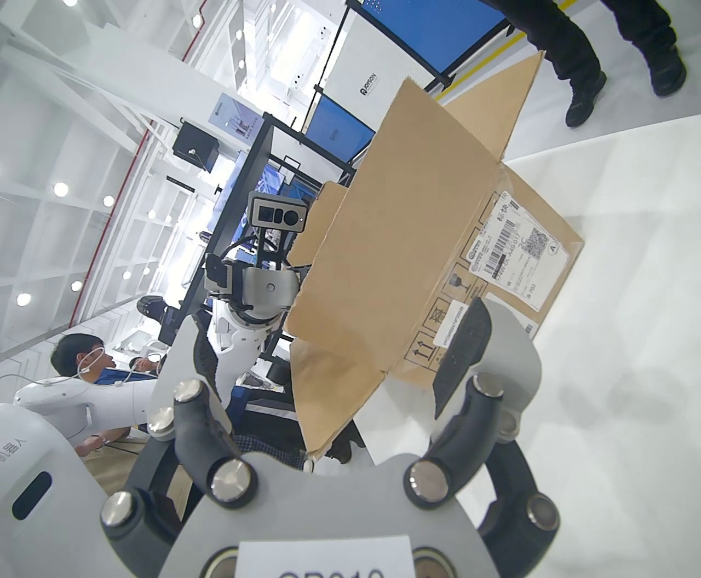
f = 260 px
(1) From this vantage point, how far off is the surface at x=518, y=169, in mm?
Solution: 420 millimeters.
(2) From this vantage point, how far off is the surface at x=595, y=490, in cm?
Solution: 20.6 centimeters.
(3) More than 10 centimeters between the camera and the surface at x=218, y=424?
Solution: No.
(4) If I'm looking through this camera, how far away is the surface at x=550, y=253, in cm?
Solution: 28.2 centimeters.
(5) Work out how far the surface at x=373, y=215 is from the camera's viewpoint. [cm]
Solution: 22.6 centimeters.
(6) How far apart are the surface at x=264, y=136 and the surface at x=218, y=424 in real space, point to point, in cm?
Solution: 98.6 centimeters.
